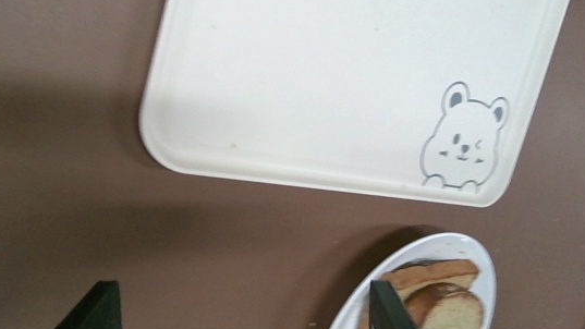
[request] Taking x to grow rightward, would the offset dx = x_centre - x_object for the plate near x=447, y=245 be negative or positive? Format: JSON
[reply] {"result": "negative"}
[request] In the camera image, with column numbers increasing leftward, does the bread slice near x=441, y=307 have a larger or smaller column number than the gripper? Format: JSON
[reply] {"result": "smaller"}
